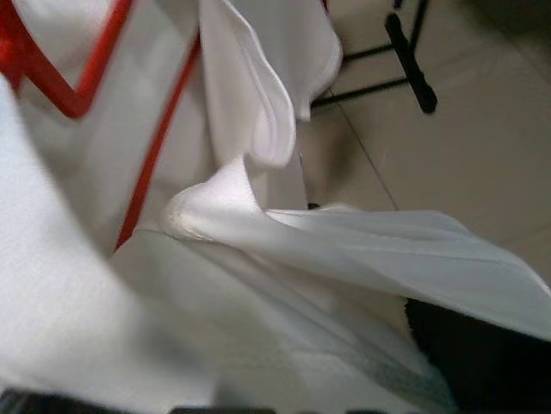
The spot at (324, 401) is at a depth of 2.8 in.
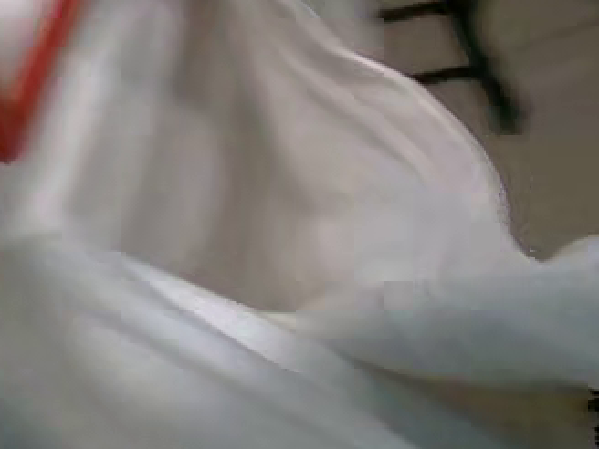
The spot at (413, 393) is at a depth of 3.4 in.
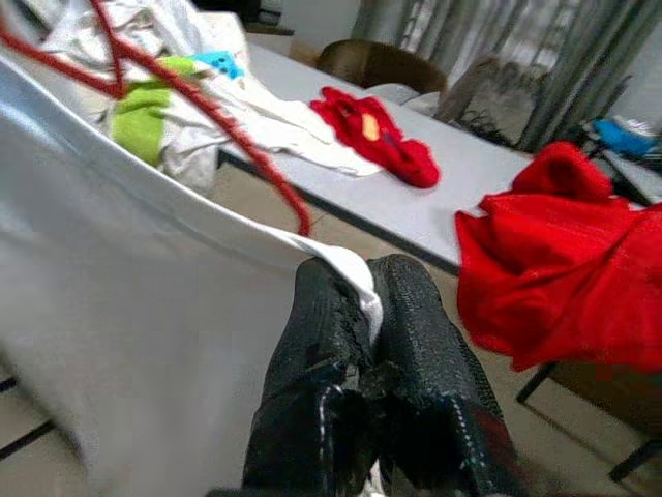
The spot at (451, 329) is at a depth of 2.8 in.
